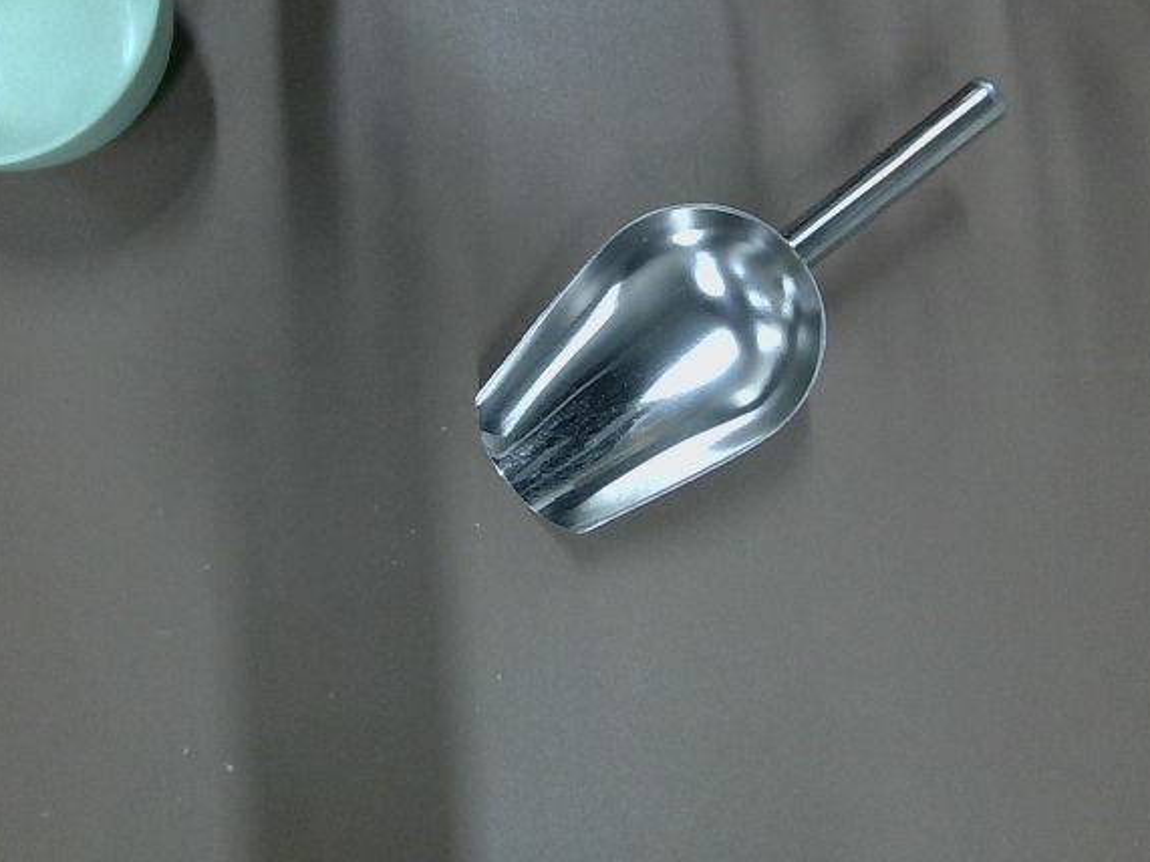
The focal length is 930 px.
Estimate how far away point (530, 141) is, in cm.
40.1
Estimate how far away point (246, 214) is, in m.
0.40
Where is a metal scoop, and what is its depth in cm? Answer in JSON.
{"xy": [677, 353], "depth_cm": 37.0}
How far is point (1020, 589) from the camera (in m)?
0.39
